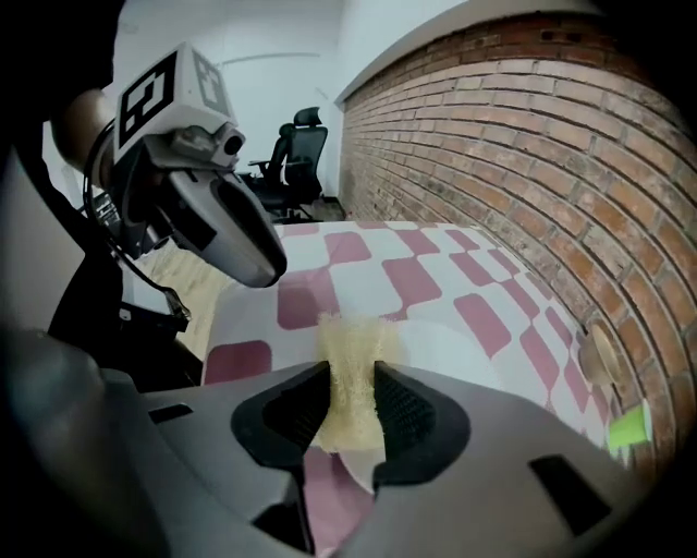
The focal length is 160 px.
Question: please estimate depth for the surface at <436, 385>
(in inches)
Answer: 2.6

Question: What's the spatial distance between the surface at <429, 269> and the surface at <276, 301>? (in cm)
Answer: 21.8

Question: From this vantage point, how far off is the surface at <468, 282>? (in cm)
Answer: 22.5

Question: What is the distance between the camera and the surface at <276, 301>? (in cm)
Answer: 17.3

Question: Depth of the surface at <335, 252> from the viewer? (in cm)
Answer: 24.6

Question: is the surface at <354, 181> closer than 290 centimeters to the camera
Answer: Yep

